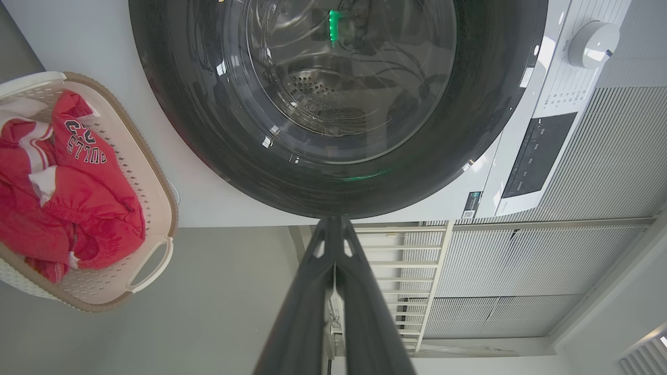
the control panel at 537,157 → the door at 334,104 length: 35.8 cm.
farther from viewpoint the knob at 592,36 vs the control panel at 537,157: The control panel.
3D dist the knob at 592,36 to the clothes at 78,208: 71.6 cm.
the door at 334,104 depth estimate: 41.0 cm.
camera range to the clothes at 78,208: 33.4 cm.
